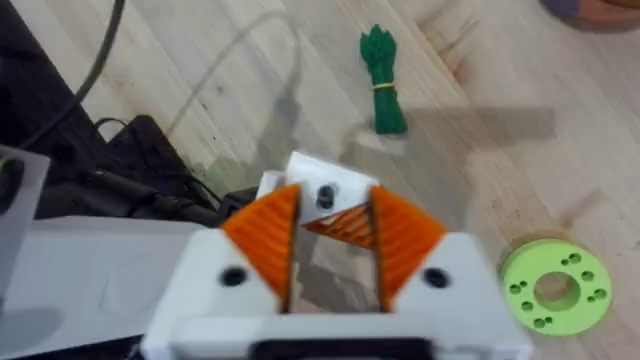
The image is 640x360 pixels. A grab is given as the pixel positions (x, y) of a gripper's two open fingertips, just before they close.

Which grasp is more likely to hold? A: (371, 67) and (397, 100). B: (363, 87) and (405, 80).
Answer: B

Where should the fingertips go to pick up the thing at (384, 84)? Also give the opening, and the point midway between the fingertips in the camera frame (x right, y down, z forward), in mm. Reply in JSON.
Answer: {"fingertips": [[361, 85], [405, 77]], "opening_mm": 43, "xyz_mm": [57, -90, 354]}

